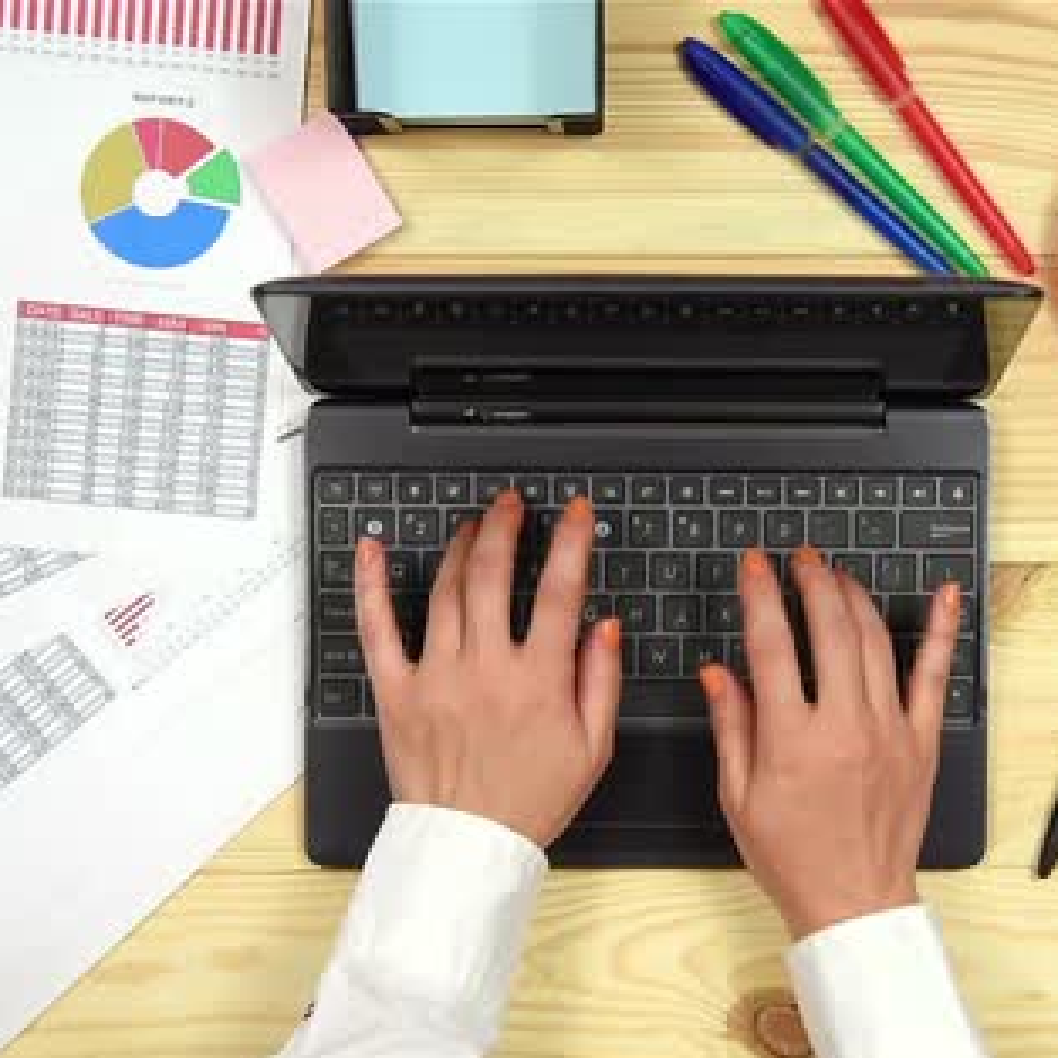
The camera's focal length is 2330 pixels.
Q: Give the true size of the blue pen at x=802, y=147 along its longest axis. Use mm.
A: 137
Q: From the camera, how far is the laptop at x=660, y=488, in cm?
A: 89.6
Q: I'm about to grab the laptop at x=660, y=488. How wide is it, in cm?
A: 26.0
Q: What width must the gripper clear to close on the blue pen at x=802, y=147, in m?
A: 0.009
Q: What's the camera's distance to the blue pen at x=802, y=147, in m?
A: 0.917
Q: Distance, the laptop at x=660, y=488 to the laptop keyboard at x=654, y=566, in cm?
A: 3.0
